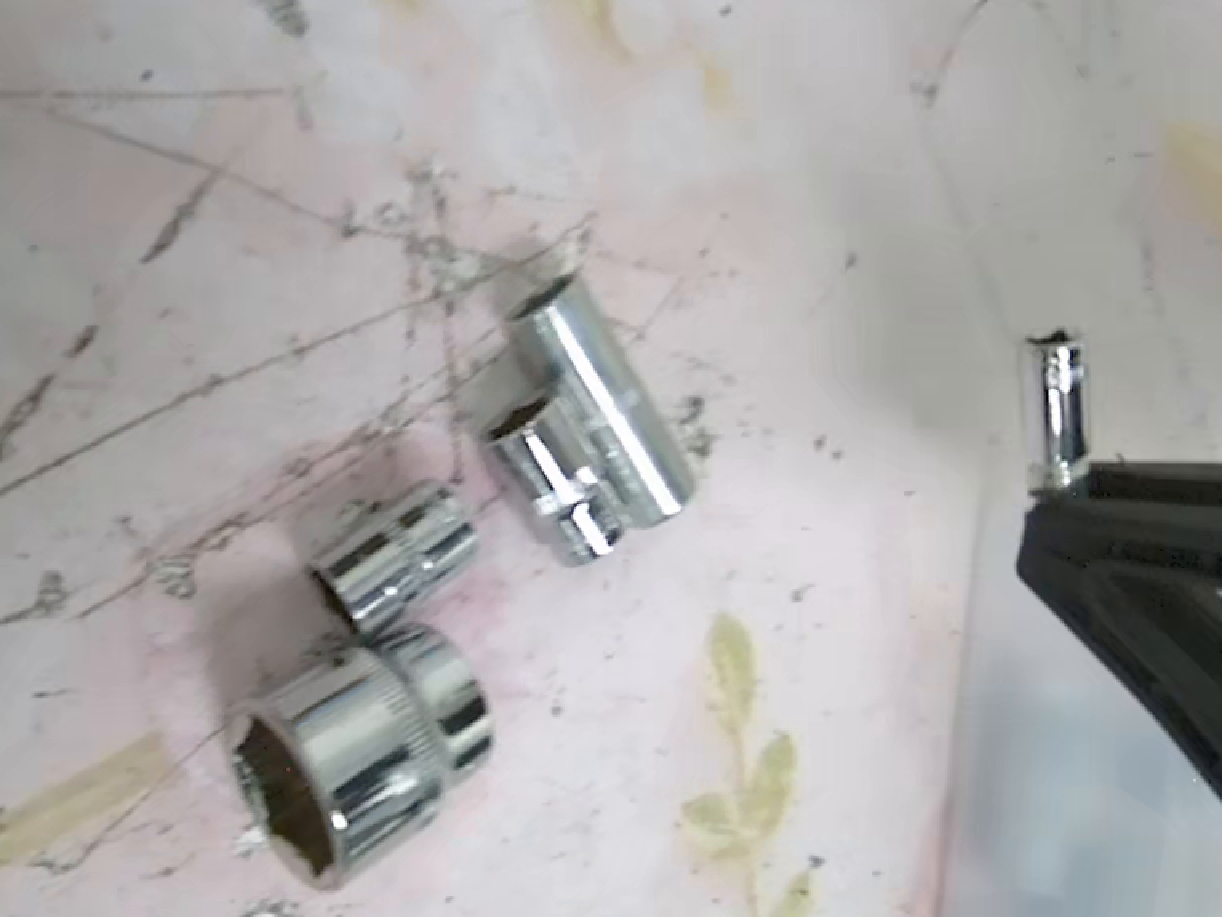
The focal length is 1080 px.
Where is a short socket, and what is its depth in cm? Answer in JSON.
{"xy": [351, 752], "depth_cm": 16.0}
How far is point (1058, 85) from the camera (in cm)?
31.3
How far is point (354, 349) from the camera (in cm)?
19.1
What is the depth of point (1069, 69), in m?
0.316
